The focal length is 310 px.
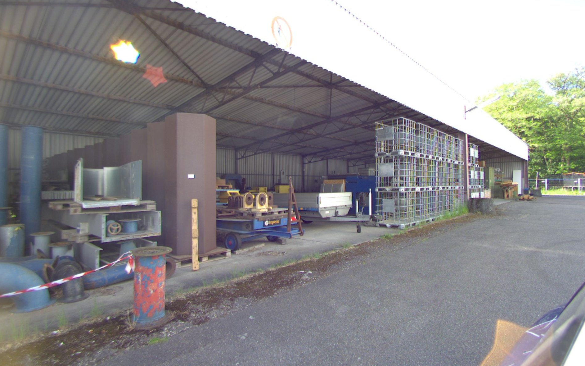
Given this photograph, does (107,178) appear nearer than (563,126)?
Yes

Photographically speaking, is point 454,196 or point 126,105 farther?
point 454,196

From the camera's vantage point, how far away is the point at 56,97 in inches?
444

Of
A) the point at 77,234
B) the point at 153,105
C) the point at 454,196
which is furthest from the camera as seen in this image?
the point at 454,196

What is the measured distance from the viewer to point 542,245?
7.39m

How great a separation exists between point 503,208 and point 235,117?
15.4 m

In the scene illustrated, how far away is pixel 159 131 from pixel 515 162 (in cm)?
4128

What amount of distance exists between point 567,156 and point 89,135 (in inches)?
2527

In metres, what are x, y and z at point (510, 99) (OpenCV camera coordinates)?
(31.37, -11.52, 44.75)

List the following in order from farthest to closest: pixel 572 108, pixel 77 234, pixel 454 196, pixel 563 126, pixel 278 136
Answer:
pixel 563 126
pixel 572 108
pixel 278 136
pixel 454 196
pixel 77 234

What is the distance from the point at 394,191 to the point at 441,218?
2.10 m

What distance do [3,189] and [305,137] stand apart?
1773cm

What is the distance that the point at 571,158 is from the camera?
4891 centimetres

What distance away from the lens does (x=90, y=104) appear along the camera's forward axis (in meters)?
12.2

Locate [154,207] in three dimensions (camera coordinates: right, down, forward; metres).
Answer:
(-2.84, 0.49, 6.32)

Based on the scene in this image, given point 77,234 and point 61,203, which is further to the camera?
point 61,203

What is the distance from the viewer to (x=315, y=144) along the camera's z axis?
2474 cm

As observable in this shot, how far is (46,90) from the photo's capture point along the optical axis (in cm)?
1059

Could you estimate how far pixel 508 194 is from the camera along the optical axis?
28.1 meters

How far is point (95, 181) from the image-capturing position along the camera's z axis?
6.56m

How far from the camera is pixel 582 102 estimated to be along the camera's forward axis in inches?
1695

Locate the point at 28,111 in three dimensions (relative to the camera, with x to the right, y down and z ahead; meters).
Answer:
(-10.74, -2.80, 12.32)

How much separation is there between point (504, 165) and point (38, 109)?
141ft
